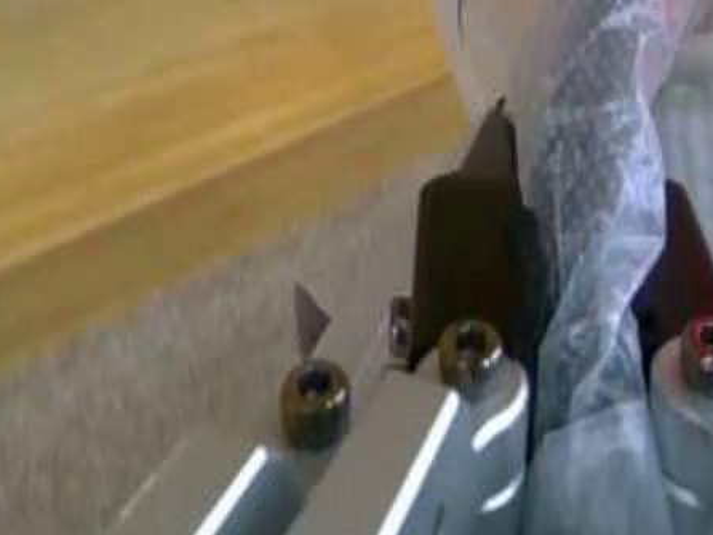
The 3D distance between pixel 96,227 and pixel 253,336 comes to 13.1 cm.
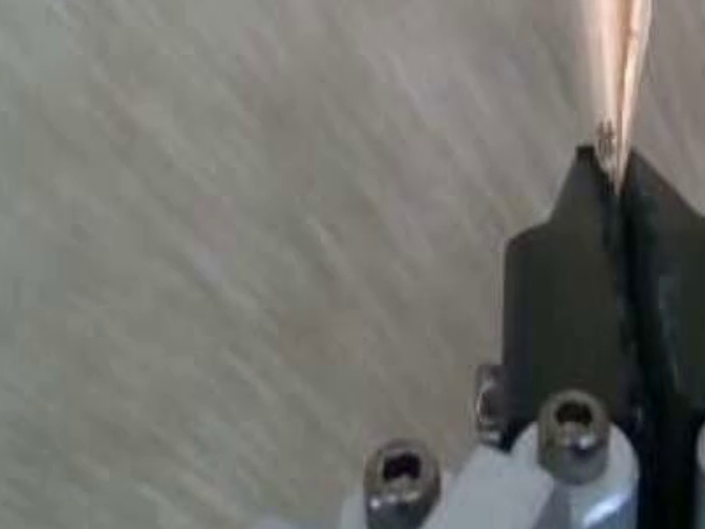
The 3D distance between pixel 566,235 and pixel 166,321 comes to 13.1 cm.
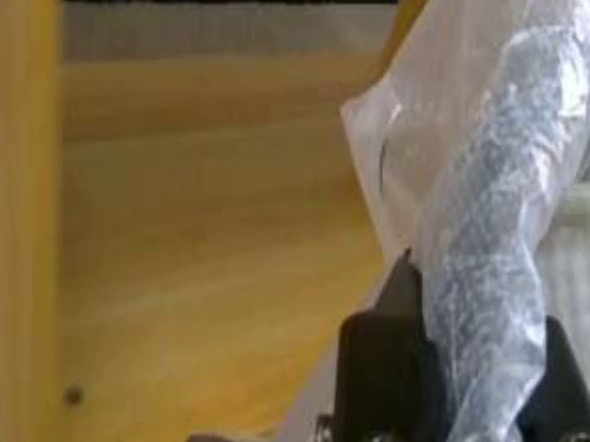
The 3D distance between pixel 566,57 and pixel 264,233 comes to 51.8 cm.
